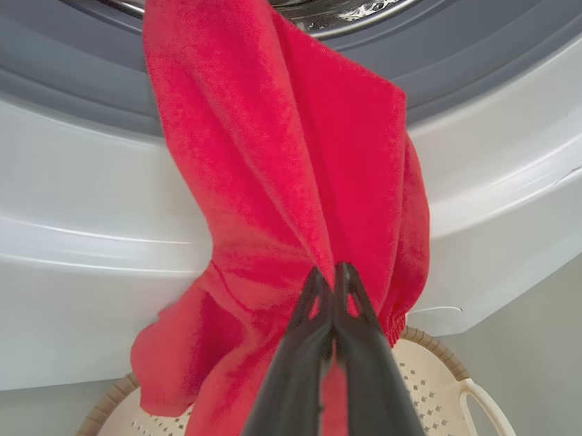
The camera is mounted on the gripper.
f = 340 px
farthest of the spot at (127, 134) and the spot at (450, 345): the spot at (450, 345)
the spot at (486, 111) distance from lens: 154 millimetres
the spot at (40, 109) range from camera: 168 millimetres
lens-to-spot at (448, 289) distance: 257 millimetres
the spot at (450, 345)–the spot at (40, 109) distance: 459 millimetres
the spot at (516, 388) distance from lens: 426 millimetres
